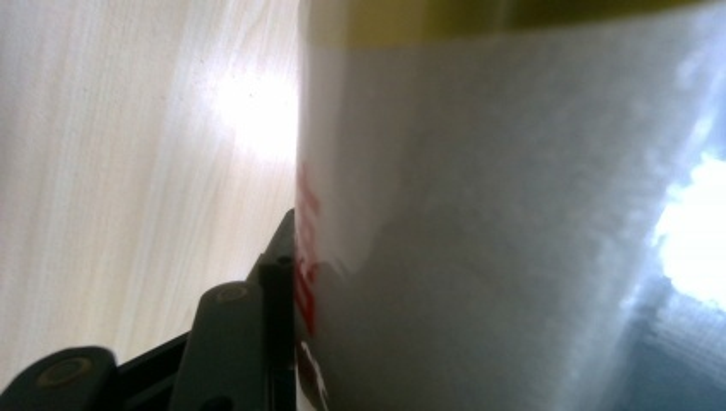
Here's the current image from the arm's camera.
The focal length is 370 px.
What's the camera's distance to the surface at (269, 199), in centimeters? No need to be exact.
Roughly 36 cm.
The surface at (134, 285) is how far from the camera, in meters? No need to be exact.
Roughly 0.22 m.
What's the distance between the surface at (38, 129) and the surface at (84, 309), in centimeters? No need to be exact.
It's about 10 cm.
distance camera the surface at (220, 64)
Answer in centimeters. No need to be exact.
I'd estimate 24 cm.
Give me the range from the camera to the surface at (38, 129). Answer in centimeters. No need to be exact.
About 15 cm from the camera.
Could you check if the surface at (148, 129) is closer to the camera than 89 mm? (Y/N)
N
